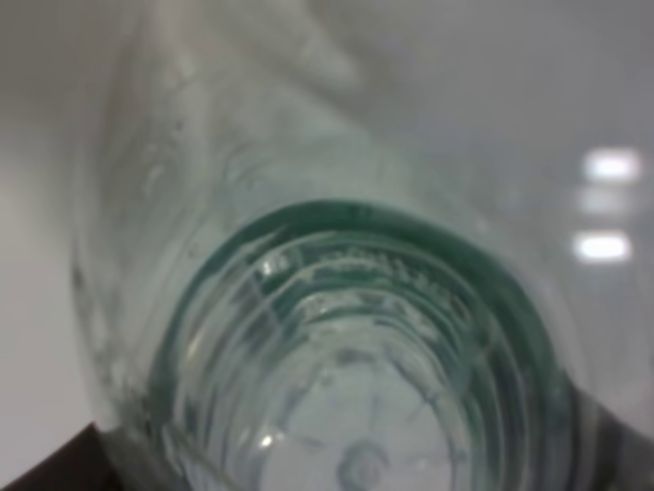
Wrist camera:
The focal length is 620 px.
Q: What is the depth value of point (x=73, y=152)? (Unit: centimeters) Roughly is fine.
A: 19cm
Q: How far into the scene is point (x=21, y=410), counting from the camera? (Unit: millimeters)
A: 174mm
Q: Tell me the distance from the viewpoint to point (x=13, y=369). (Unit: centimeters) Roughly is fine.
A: 17cm
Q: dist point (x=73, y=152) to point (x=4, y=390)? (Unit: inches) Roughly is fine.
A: 3in
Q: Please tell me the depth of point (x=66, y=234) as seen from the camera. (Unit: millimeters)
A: 188mm
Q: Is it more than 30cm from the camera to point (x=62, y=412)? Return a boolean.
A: false
